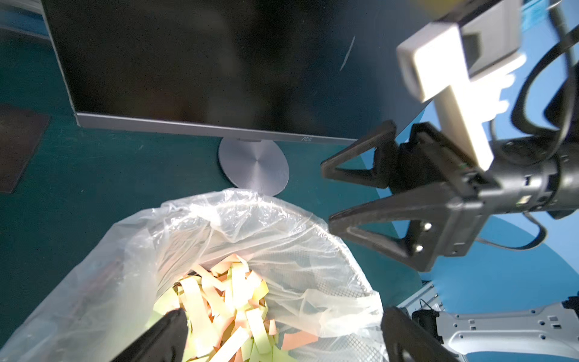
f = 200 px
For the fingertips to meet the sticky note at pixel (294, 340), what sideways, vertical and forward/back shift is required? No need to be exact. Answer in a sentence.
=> I'd say 12 millimeters to the right, 185 millimeters down and 93 millimeters forward.
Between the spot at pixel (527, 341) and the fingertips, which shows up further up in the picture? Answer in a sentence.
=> The fingertips are further up in the picture.
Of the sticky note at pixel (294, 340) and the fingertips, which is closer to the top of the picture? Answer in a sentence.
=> The fingertips are nearer the top of the picture than the sticky note at pixel (294, 340).
